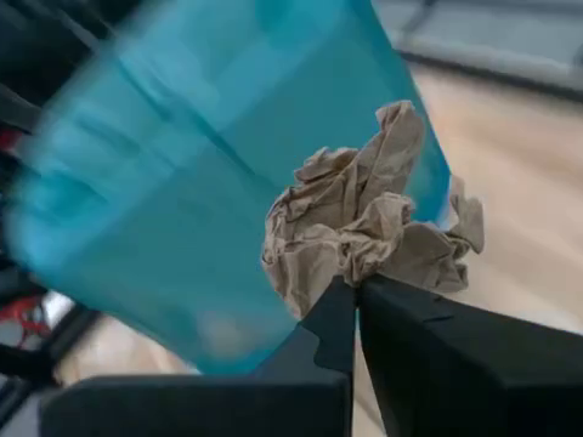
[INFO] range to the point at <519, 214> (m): 0.36
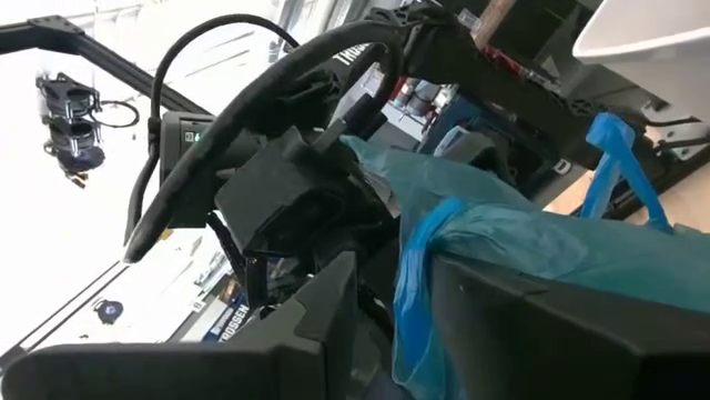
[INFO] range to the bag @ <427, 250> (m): 0.10
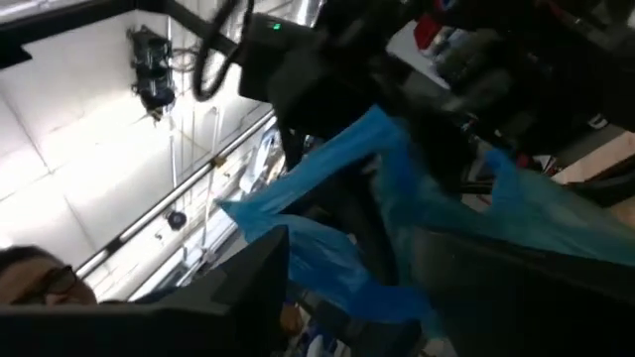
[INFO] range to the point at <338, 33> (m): 0.19
